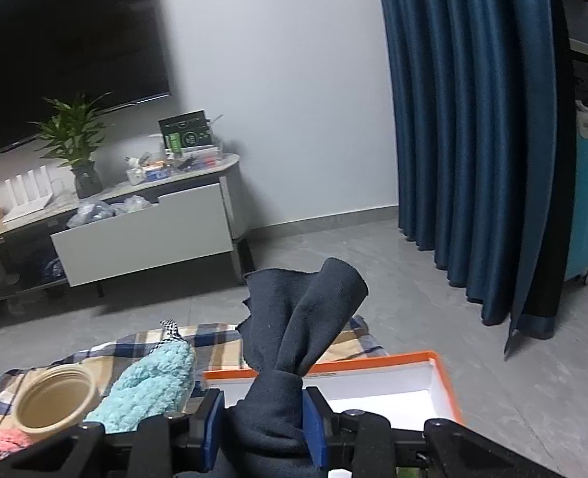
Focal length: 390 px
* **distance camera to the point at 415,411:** 32.5 cm.
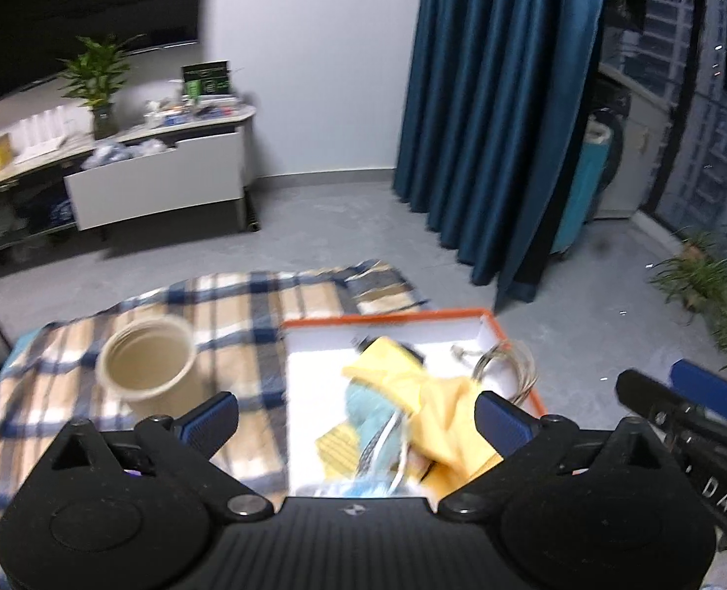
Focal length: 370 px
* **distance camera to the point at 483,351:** 40.1 cm.
